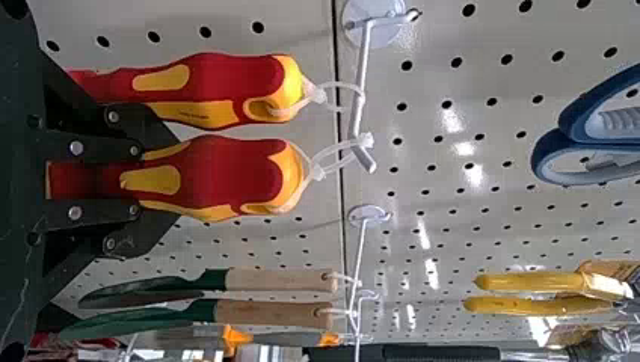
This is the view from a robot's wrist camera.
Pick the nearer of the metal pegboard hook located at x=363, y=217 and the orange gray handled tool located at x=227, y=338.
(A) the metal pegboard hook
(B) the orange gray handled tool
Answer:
A
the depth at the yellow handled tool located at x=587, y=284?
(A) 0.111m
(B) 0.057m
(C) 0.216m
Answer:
C
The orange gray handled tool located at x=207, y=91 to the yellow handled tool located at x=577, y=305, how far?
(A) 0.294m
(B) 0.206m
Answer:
A
